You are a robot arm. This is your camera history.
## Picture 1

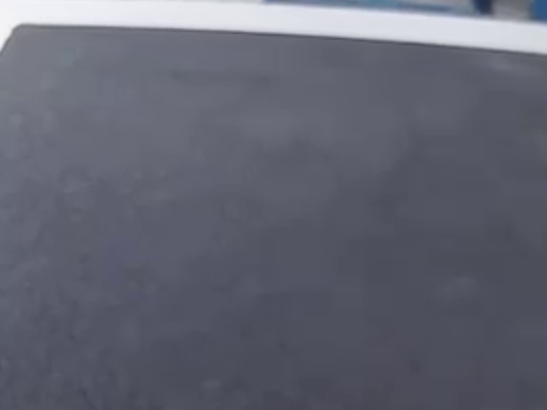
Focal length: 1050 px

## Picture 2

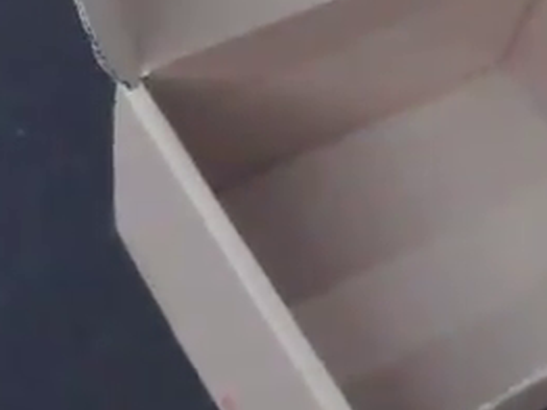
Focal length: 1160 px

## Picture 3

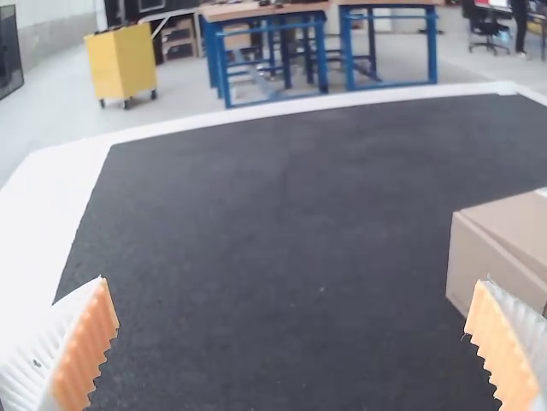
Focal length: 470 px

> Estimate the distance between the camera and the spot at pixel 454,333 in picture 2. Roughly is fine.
38 cm.
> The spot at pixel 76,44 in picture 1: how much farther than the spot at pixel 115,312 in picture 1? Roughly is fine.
39 cm.
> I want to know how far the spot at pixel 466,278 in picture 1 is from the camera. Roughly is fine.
57 cm.
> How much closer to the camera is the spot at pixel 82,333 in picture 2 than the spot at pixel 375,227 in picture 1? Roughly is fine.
25 cm.
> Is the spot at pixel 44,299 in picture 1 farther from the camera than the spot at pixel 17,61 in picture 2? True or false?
True.
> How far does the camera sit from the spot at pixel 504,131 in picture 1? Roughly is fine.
78 cm.
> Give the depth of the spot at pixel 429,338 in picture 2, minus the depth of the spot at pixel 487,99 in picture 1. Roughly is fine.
-46 cm.
